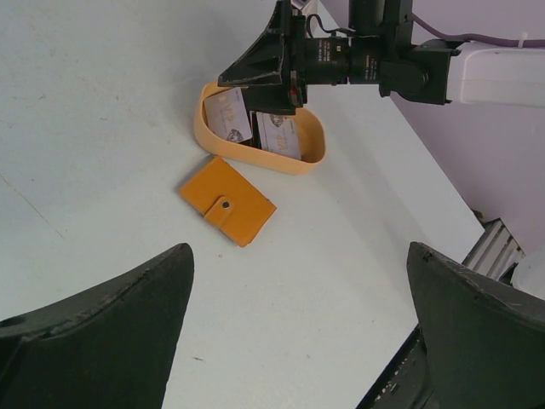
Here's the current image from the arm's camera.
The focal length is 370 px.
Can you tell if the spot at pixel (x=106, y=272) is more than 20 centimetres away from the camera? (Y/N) Y
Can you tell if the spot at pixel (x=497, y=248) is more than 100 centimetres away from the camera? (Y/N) N
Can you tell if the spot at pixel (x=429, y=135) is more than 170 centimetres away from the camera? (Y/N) N
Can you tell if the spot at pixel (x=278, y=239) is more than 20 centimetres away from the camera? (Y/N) Y
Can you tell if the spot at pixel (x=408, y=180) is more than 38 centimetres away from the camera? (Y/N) Y
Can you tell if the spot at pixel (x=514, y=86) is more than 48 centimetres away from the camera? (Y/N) N
